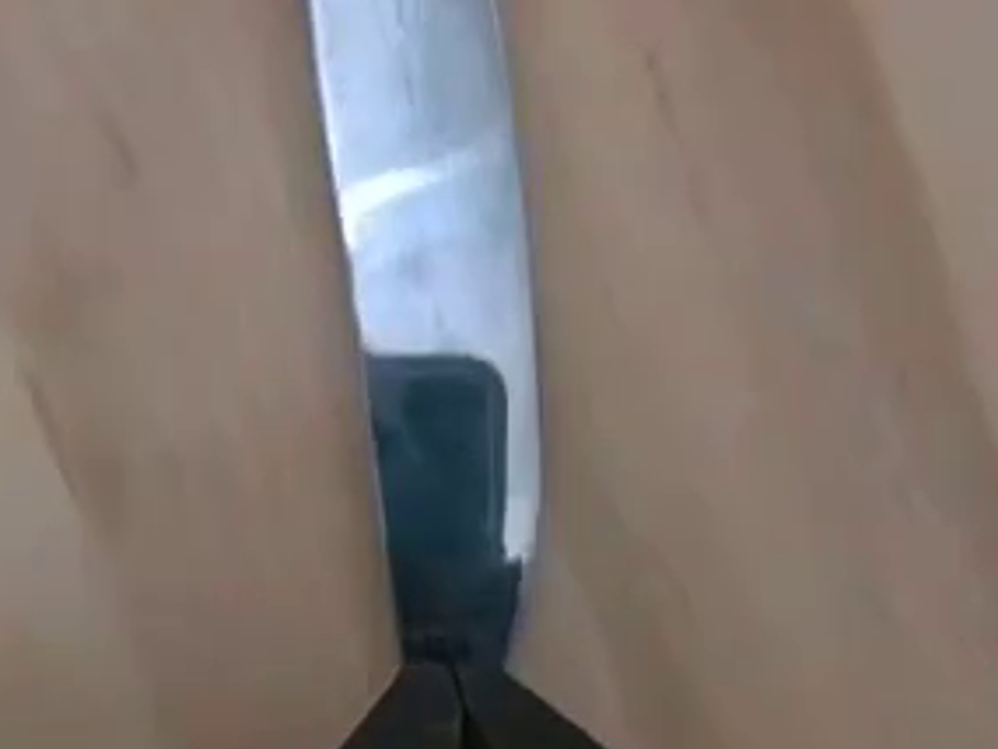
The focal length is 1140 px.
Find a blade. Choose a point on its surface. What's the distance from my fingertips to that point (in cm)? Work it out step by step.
Where the fingertips would meet: pixel (467, 709), depth ≈ 10.9 cm
Blade: pixel (418, 113), depth ≈ 11.2 cm
Forward = object depth − fingertip depth = 11.2 − 10.9 = 0.3 cm
Right of the fingertips ≈ -0.4 cm
Down from the fingertips ≈ -5.9 cm
Straight-line distance = √(forward² + right² + down²) = √(0.3² + (-0.4)² + (-5.9)²) = 5.9 cm
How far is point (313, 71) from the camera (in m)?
0.117
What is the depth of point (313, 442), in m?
0.118
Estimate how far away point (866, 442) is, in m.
0.119
